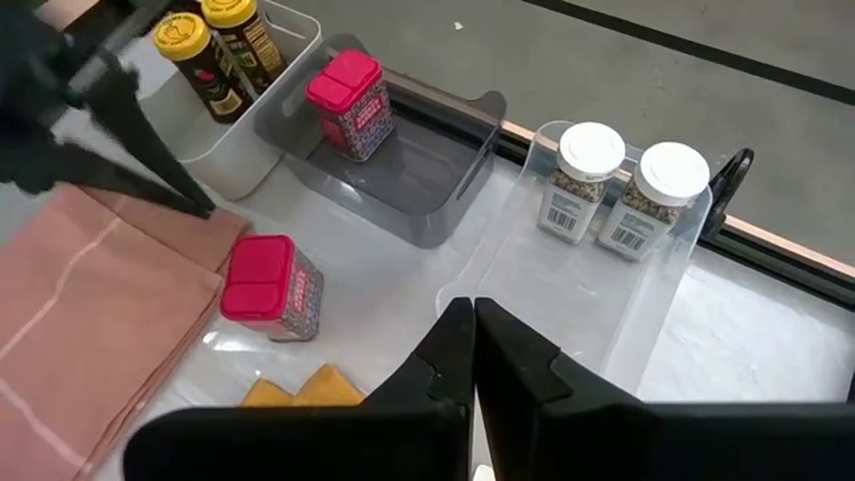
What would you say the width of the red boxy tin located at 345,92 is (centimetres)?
roughly 8.8 centimetres

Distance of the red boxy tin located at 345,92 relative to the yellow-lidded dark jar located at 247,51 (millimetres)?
Around 141 millimetres, point to point.

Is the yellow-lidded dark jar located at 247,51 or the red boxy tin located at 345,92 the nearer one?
Closer: the red boxy tin

